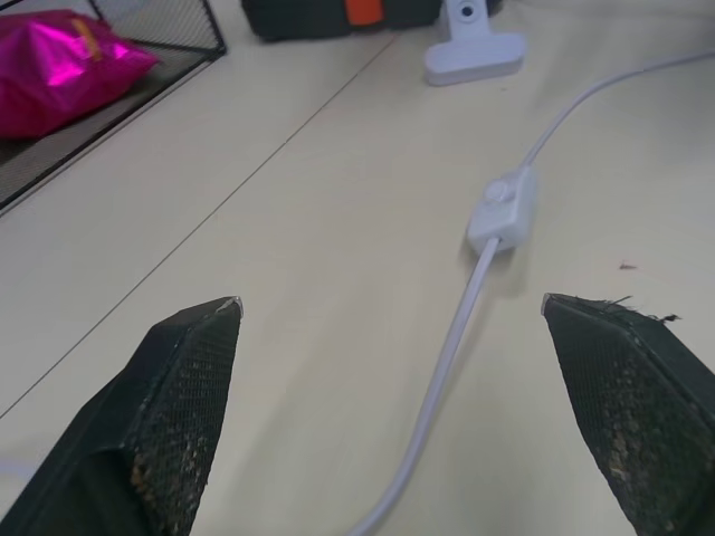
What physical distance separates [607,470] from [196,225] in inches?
10.35

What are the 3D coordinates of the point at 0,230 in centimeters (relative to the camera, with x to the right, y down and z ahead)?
(-26.7, -2.9, 32.5)

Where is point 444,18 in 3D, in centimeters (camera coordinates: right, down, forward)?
(7.0, -20.4, 35.3)

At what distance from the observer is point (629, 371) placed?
7.0 cm

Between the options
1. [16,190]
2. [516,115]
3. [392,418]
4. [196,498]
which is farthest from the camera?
[16,190]

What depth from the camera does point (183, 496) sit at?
6.9cm

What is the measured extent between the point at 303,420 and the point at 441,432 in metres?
0.058

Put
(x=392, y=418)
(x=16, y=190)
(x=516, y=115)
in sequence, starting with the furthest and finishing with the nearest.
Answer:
(x=16, y=190)
(x=516, y=115)
(x=392, y=418)

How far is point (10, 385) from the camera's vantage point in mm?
231

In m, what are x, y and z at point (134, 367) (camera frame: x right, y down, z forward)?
(-0.034, 0.015, 0.067)

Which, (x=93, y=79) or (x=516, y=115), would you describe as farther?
(x=93, y=79)

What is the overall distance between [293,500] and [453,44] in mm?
321

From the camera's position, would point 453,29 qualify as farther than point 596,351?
Yes

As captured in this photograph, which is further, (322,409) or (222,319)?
(322,409)

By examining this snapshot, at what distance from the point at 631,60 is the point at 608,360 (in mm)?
313

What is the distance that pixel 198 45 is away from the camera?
0.464 meters

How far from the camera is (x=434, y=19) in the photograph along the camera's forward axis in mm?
395

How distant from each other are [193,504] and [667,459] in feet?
0.243

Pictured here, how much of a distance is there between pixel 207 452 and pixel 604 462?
0.072 metres

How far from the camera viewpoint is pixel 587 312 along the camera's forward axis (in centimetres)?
8.5

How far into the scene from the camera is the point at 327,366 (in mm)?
199

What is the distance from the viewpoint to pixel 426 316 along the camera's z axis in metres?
0.204

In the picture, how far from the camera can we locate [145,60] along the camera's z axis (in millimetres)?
423
